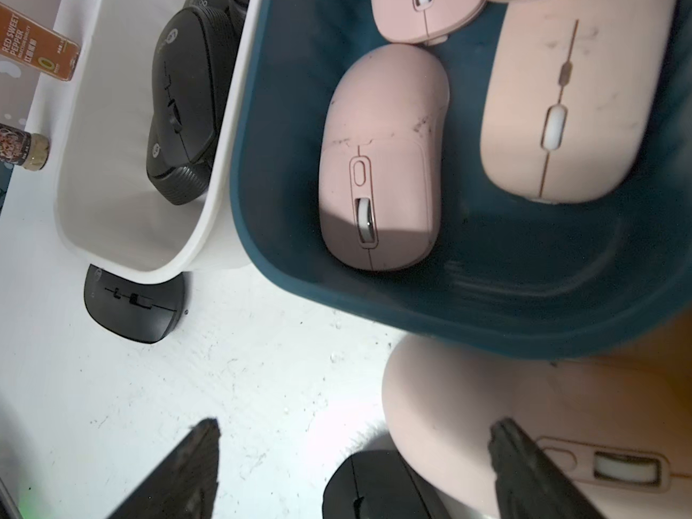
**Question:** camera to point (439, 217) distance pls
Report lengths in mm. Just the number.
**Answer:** 166

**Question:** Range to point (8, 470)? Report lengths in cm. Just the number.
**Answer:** 37.4

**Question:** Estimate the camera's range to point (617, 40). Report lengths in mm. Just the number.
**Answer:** 118

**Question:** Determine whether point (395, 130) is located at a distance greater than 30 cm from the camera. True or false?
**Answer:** False.

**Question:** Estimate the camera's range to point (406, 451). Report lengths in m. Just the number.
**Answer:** 0.151

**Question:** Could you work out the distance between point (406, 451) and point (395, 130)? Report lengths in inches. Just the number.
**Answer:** 4.9

